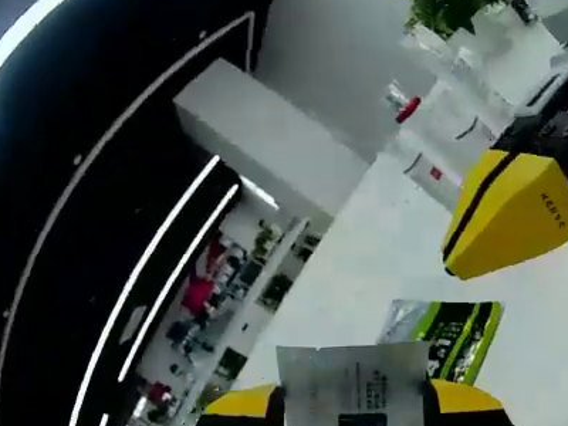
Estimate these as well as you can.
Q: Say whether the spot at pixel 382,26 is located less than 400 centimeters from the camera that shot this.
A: Yes
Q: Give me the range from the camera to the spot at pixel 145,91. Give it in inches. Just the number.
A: 92.3
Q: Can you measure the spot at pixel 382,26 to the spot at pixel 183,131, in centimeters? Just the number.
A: 240.5
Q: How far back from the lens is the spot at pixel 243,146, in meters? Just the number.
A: 2.731
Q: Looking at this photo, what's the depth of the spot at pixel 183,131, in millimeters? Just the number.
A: 3350
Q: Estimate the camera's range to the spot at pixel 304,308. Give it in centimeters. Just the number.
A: 65.1
